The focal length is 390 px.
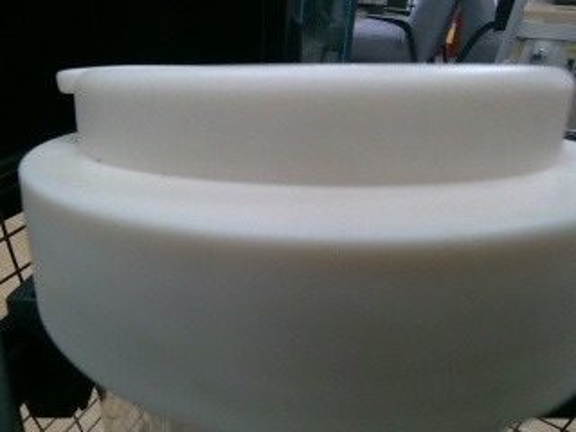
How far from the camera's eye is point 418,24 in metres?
2.941

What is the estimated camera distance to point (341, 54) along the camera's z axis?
5.615ft

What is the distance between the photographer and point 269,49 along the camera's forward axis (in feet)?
3.923

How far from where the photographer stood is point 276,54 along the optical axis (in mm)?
1200

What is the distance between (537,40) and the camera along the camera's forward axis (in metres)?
1.129

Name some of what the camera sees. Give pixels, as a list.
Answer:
- white container (321, 261)

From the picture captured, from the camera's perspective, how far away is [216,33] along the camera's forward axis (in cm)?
117.7

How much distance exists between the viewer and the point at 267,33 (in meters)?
1.172
